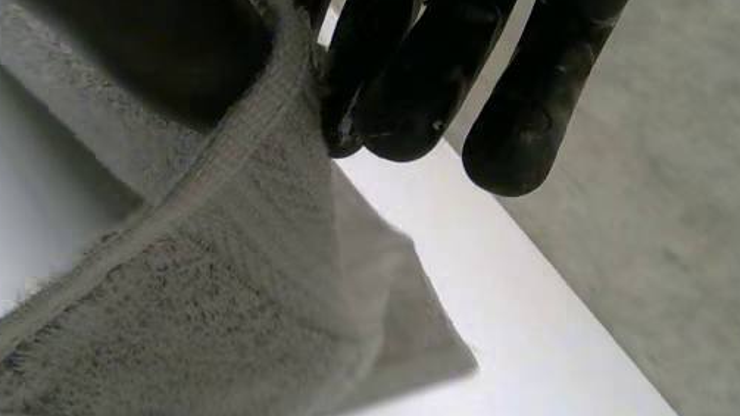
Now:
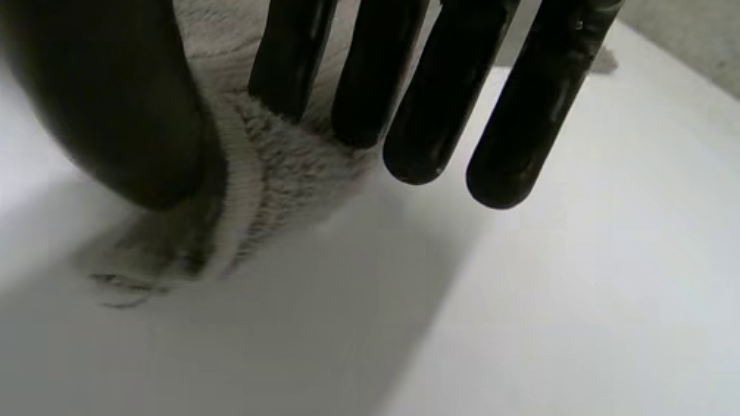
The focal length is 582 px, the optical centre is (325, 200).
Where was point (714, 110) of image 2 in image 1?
[569, 330]
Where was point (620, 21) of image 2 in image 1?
[524, 231]
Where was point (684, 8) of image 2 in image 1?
[573, 237]
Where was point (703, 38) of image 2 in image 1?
[583, 265]
